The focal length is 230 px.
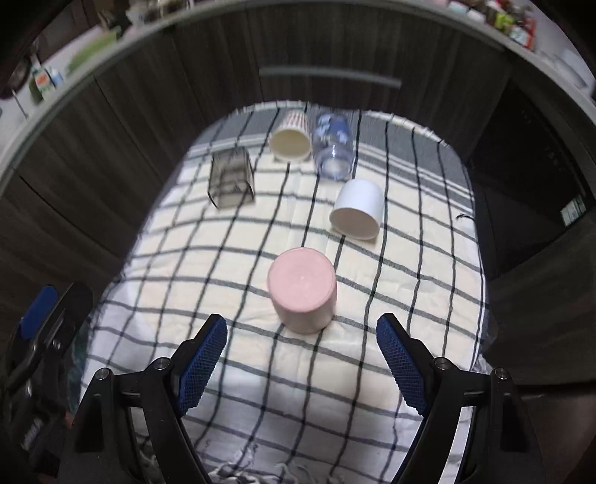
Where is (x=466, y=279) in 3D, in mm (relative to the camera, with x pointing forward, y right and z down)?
(283, 250, 34)

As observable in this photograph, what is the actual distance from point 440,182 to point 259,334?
39.8cm

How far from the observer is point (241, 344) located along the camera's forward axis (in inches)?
10.54

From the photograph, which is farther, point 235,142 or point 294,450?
point 235,142

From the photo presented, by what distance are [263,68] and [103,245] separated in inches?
37.91

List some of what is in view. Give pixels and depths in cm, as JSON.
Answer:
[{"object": "pink cup", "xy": [303, 296], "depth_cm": 18.4}]

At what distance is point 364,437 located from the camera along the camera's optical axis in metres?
0.21

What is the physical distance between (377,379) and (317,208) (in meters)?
0.26

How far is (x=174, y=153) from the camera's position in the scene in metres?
0.92

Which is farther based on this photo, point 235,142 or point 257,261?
point 235,142

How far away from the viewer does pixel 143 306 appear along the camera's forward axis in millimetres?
294

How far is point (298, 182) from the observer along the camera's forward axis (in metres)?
0.37

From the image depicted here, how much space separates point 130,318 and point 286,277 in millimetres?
285

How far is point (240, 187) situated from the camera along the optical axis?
370mm

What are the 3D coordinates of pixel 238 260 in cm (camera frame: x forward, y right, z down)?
(31.7, -8.9, 0.6)

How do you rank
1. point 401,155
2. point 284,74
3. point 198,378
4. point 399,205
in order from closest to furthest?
point 198,378 < point 399,205 < point 401,155 < point 284,74

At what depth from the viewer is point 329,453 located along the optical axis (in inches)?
8.16

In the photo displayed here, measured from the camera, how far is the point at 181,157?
3.234 feet
